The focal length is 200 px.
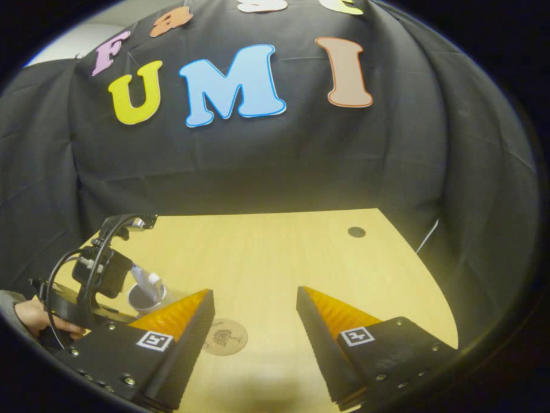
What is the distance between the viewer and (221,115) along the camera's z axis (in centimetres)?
52.7

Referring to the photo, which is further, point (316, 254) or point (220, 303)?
point (316, 254)

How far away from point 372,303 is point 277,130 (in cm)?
54.6

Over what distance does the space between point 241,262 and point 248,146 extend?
0.384 metres

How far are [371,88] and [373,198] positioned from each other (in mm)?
411

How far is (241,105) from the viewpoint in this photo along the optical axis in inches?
19.73

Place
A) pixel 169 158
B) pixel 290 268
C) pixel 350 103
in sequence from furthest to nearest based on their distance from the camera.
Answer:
pixel 169 158 → pixel 350 103 → pixel 290 268

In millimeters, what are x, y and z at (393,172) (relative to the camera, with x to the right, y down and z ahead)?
(387, -123, 529)

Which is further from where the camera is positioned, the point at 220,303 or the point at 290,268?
the point at 290,268

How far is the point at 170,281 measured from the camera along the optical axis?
0.350 m

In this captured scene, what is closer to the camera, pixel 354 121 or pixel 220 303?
pixel 220 303

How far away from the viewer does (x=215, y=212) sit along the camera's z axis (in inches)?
27.48

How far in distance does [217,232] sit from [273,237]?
0.170 metres

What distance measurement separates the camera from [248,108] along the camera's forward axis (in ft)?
1.651

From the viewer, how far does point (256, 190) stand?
0.636m

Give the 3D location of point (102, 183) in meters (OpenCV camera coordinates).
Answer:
(-0.815, -0.135, 0.634)

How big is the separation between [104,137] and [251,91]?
0.692 meters

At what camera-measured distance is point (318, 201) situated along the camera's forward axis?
2.076ft

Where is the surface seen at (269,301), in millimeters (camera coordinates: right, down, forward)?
(-5, 197, 315)

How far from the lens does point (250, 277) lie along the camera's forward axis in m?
0.377

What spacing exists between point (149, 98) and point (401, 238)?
39.30 inches

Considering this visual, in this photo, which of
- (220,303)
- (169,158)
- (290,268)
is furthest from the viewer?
(169,158)

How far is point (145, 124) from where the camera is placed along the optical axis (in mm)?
550
